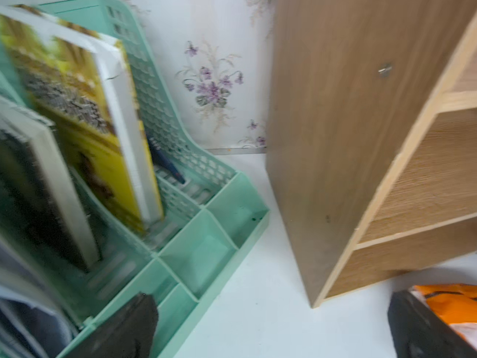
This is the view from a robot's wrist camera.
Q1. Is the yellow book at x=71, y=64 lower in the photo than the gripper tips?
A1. no

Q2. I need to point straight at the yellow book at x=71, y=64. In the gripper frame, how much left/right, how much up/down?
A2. left by 8.1 in / up by 2.3 in

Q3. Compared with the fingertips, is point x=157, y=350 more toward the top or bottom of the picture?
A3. bottom

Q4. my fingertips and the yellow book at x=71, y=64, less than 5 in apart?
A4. no

